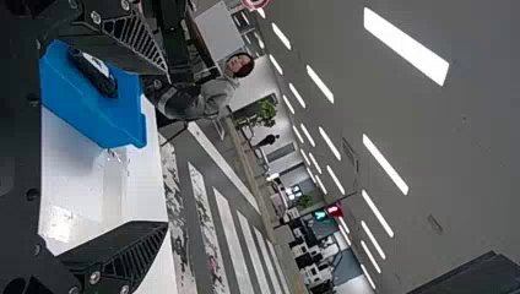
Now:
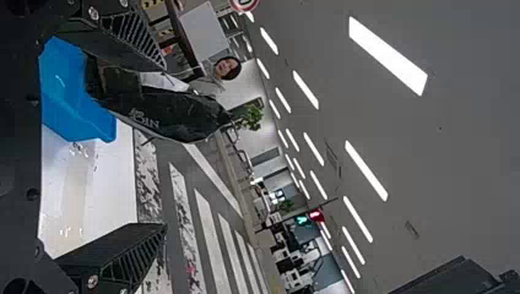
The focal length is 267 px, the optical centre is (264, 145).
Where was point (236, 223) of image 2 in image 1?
[254, 219]
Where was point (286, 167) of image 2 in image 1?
[302, 162]
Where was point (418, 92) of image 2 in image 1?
[439, 82]
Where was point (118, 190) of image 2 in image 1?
[149, 193]
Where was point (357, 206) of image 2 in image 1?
[376, 200]
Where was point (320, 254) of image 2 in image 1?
[339, 249]
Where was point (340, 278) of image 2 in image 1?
[360, 273]
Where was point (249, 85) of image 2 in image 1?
[262, 81]
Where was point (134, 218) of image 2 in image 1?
[165, 217]
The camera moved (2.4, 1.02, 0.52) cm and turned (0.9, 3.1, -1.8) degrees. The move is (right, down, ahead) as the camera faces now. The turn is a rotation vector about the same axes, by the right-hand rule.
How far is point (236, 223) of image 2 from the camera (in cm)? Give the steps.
Match in image 1: (254, 219)
Lens distortion: small
Without the rotation = (254, 219) rotated by (-0.9, -3.1, 1.8) degrees = (237, 223)
Disparity in x = 237 - 236 = 1 px, too small to triangulate
Depth ≈ 581.7 cm
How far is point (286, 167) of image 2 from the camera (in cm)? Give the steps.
Match in image 1: (302, 162)
Lens distortion: small
Without the rotation = (302, 162) rotated by (-0.9, -3.1, 1.8) degrees = (287, 167)
Disparity in x = 287 - 286 = 1 px, too small to triangulate
Depth ≈ 861.9 cm
